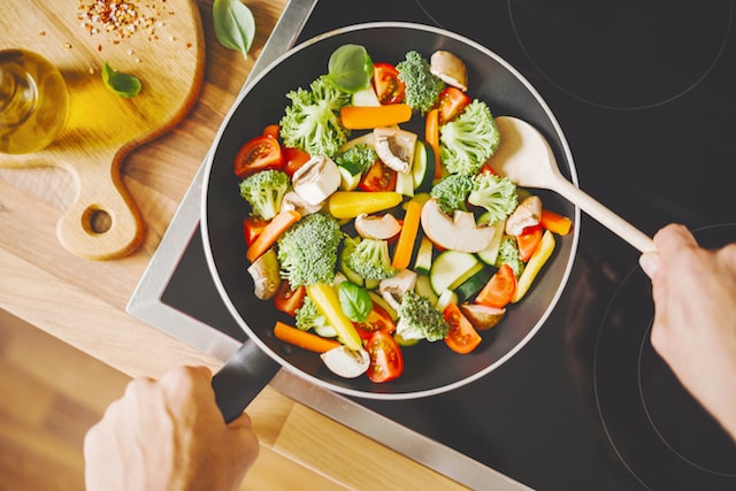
How far into the scene is the sliced mushroom at (x=454, y=229), counting from the camera, in cm? Return JSON. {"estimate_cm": 67.2}
Compute the depth of the broccoli floret at (x=315, y=119) in camera coordinates. I need it in cm. Return JSON. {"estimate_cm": 66.6}
Could you estimate how far the sliced vegetable at (x=361, y=202) is from the camera, in cm? Return JSON. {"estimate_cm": 67.8}
Along the viewing direction, how far away is the carrot stick at (x=374, y=116), in cm? Return JSON. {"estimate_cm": 68.1}
What's the camera depth reading for the cherry tomato half at (x=384, y=358), in cm? Return JSON. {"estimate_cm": 66.0}
Compute the norm of the vector from the broccoli floret at (x=315, y=119) to the sliced vegetable at (x=361, y=202). I need it in cm. Return JSON. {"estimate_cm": 7.1}
